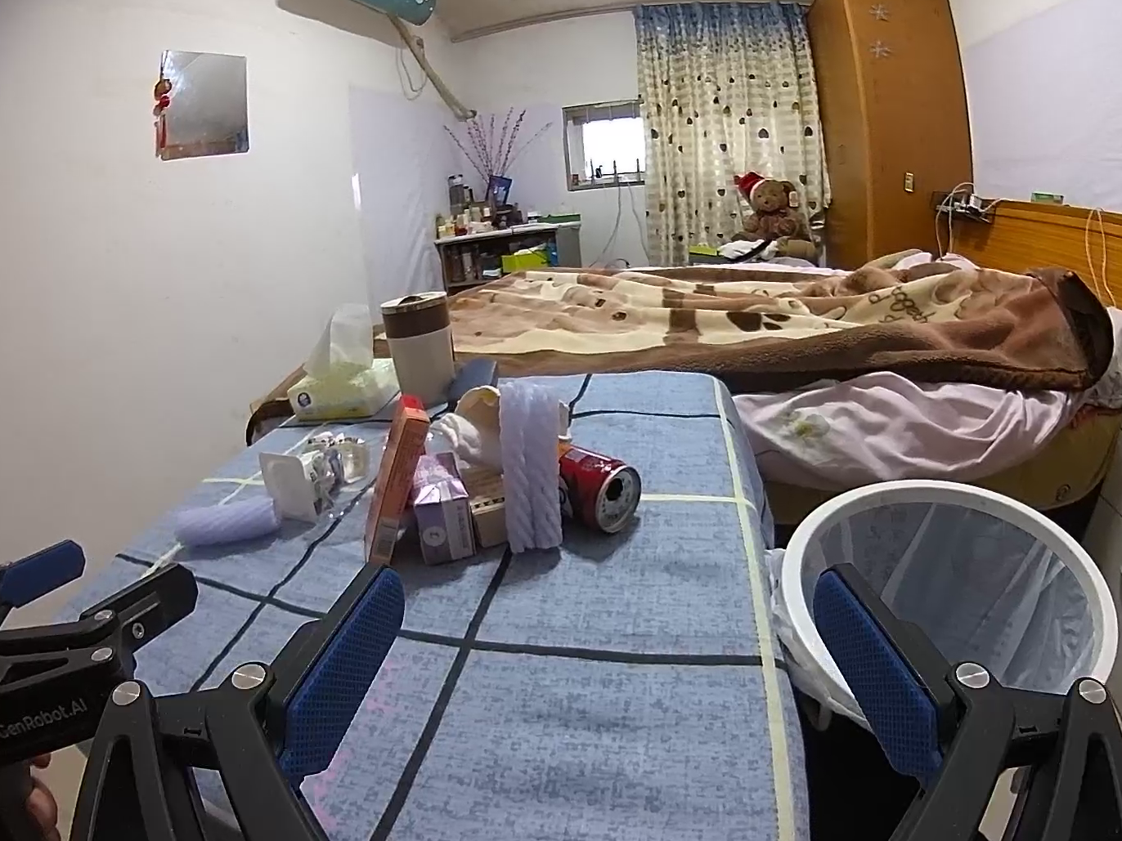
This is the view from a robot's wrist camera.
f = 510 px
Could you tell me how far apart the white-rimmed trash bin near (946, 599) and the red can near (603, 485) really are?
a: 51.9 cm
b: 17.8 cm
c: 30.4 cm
c
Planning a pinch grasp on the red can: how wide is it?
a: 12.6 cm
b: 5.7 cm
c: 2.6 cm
b
